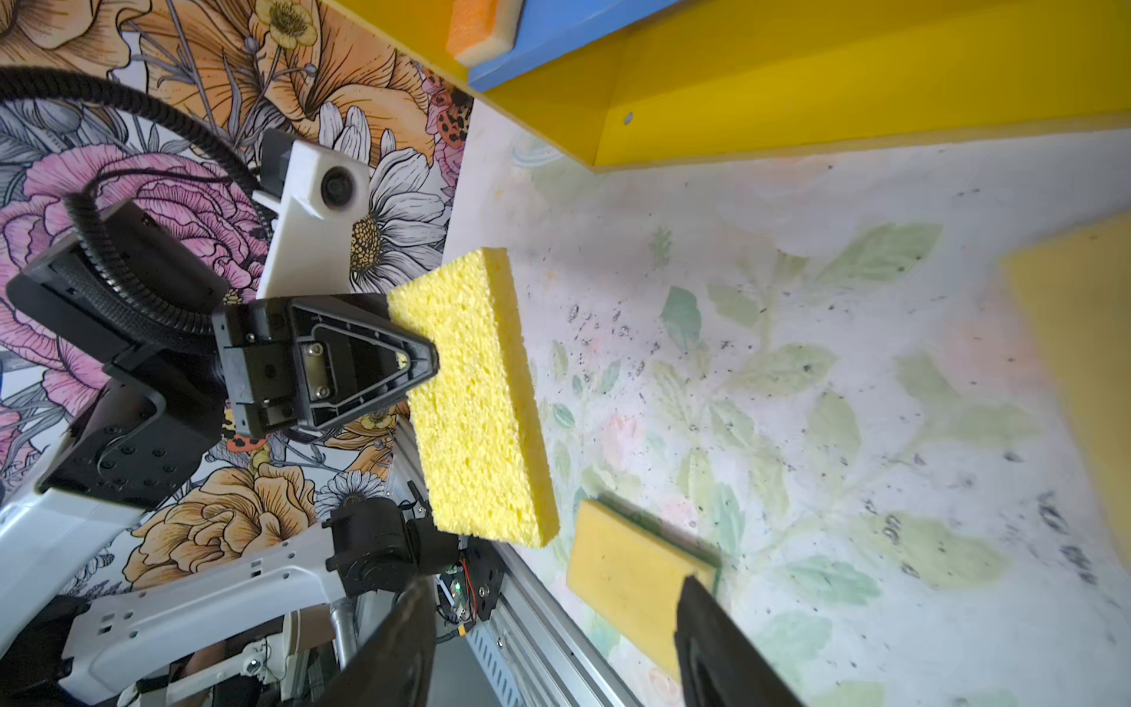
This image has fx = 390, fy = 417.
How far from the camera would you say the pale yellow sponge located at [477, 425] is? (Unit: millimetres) I'd estimate 179 mm.
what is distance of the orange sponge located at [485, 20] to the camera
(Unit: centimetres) I'd estimate 22.6 cm.
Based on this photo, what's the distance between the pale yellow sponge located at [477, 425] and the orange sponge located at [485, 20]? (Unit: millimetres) Roughly 217 mm.
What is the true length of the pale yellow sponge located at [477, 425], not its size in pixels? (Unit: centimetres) About 11.9 cm.
